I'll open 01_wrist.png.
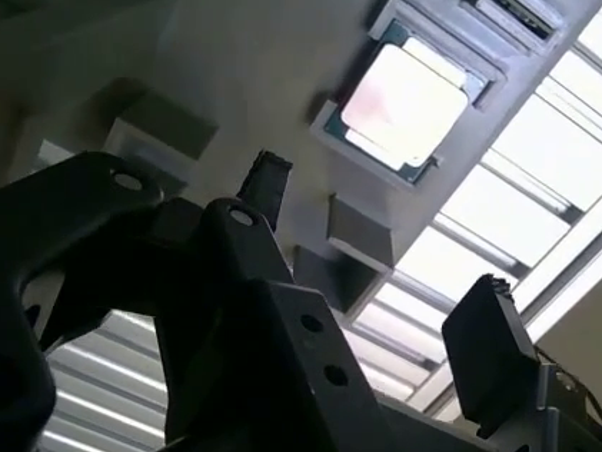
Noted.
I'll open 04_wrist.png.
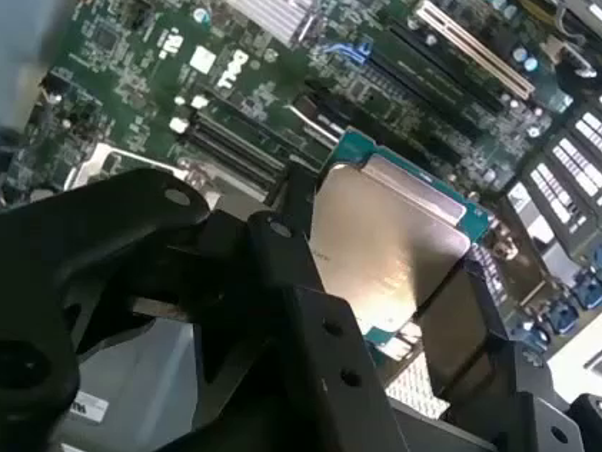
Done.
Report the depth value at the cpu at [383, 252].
14.5 centimeters
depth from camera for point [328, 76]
35.9 centimeters
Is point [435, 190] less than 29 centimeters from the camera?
yes
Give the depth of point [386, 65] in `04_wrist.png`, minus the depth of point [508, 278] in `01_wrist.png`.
6.0 centimeters
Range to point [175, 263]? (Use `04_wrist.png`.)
10.4 centimeters
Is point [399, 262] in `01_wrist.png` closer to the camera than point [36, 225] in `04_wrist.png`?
no
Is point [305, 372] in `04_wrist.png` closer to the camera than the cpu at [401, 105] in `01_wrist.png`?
yes
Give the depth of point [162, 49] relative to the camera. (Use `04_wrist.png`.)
36.2 centimeters
